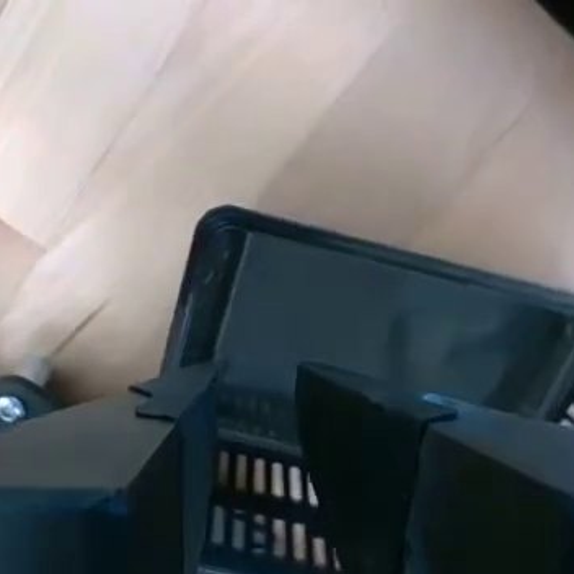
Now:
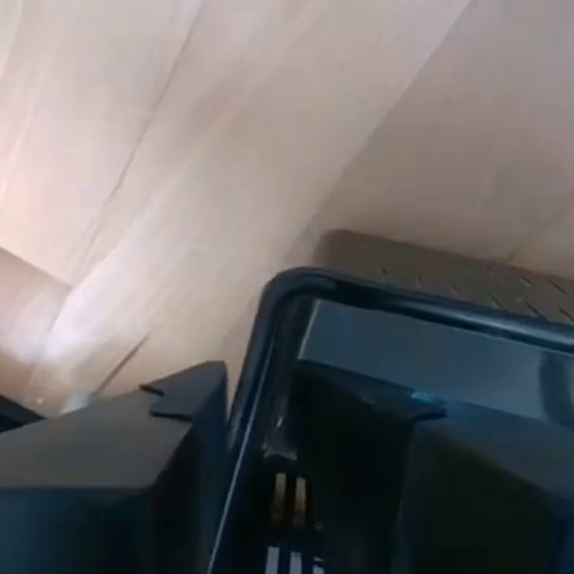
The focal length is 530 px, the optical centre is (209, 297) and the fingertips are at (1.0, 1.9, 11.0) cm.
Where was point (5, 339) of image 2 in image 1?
out of view
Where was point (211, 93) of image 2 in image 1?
[184, 98]
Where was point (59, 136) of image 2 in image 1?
[58, 114]
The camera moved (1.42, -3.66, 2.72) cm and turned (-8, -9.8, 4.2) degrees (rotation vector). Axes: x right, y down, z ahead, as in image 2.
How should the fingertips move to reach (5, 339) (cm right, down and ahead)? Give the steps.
In image 1: out of view, so can't triangulate
Depth by eye ≈ 18.2 cm
Right of the camera = (x - centre x) · depth / focal length = (5 - 209) · 18.2 / 530 = -7.0 cm
Down from the camera = (y - centre y) · depth / focal length = (339 - 297) · 18.2 / 530 = 1.4 cm
From the fingertips = (right, down, depth) - fingertips = (-7.0, 1.4, 18.2) - (1.0, 1.9, 11.0) = (-8.0, -0.5, 7.2) cm
Would the fingertips close on that exact spot? no
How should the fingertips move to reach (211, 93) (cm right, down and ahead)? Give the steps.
In image 1: (184, 98)
Lens distortion: small
With the camera's turn undone = (184, 98) rotated by (8, 9.8, -4.2) degrees = (258, 6)
Parallax in y = 6 - 93 = -87 px
Pixels from centre = 6 - 297 = -291 px
Depth = (focal length · move down - pixels from centre · move ahead) / parallax = (530 · (-3.66) - (-291) · 2.72) / (-87) = (-1939.8 - (-791.52)) / (-87) = -1148.28 / (-87) = 13.2 cm
Right of the camera = (x - centre x) · depth / focal length = (211 - 209) · 13.2 / 530 = 0.0 cm
Down from the camera = (y - centre y) · depth / focal length = (93 - 297) · 13.2 / 530 = -5.1 cm
From the fingertips = (right, down, depth) - fingertips = (0.0, -5.1, 13.2) - (1.0, 1.9, 11.0) = (-1.0, -7.0, 2.2) cm
Would the fingertips close on that exact spot? no
